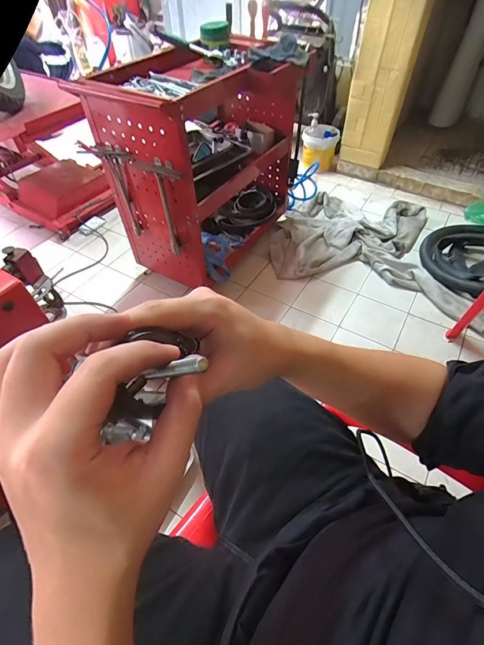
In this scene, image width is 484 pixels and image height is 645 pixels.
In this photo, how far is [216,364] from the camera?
0.217 m

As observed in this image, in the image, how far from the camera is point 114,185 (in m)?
1.167

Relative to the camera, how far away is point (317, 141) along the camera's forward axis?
201.4 cm

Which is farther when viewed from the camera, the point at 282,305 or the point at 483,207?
the point at 483,207

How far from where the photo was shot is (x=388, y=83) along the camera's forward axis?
177.2cm

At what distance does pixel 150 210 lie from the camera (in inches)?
46.49

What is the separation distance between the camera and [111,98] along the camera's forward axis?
91.9 cm

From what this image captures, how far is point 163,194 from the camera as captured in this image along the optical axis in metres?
1.050

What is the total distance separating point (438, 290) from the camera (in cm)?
137.5

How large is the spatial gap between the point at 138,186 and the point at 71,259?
0.692 meters

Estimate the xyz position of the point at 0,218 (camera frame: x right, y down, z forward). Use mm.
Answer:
(-1366, -586, 1925)

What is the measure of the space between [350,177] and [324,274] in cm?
102.5

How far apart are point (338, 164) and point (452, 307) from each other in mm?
1308

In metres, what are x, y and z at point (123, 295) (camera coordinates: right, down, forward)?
(-0.513, -0.119, 1.472)

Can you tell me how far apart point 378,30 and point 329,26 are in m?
0.279

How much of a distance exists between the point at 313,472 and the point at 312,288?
1090 millimetres

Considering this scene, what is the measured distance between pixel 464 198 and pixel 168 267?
1685mm

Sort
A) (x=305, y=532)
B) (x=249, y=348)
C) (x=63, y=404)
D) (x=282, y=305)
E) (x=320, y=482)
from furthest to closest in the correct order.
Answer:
(x=282, y=305) → (x=320, y=482) → (x=305, y=532) → (x=249, y=348) → (x=63, y=404)

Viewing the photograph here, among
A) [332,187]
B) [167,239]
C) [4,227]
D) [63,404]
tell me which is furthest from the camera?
[332,187]

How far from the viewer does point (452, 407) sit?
0.981 ft

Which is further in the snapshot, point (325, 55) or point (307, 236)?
point (325, 55)

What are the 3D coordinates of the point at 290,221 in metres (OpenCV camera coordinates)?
(0.246, -0.513, 1.735)

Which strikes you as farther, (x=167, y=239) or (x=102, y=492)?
(x=167, y=239)
